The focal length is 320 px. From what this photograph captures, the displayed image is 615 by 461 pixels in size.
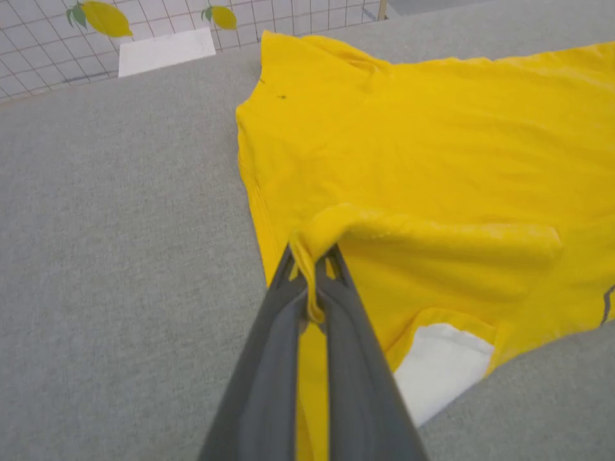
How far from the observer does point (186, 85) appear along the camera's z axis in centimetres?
30.8

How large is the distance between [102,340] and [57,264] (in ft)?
0.235

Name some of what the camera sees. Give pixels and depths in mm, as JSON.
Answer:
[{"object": "garment", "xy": [468, 147], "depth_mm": 253}]

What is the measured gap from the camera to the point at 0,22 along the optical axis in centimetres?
59.2

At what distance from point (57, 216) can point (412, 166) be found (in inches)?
11.07

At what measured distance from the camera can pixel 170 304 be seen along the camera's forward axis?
202mm

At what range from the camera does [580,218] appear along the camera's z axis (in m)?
0.226

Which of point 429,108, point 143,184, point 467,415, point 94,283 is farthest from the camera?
point 429,108

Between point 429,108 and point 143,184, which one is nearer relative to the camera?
point 143,184

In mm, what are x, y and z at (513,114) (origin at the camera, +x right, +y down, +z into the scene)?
(182, -103, 269)

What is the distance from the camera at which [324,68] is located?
11.51 inches

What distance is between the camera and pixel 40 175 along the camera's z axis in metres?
0.256

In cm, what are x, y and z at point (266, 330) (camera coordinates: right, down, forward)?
(-0.9, 2.2, 6.8)

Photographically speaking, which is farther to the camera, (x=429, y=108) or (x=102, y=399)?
(x=429, y=108)

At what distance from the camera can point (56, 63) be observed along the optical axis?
70.1 cm

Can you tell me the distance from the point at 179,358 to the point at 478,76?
0.348 metres

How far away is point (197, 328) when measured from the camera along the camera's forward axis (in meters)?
0.196

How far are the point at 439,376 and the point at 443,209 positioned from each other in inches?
4.51
